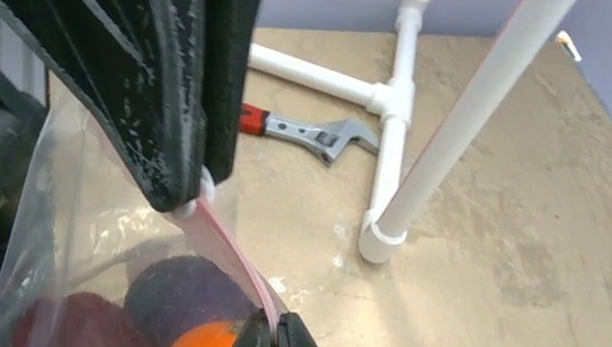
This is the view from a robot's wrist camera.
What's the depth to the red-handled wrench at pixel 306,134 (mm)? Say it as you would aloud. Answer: Five hundred eighty-two millimetres.
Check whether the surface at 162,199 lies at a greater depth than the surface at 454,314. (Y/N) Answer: N.
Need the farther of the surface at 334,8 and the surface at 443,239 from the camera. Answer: The surface at 334,8.
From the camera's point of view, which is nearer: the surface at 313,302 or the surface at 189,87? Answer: The surface at 189,87.
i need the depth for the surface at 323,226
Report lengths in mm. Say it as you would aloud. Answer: Five hundred thirty-two millimetres.
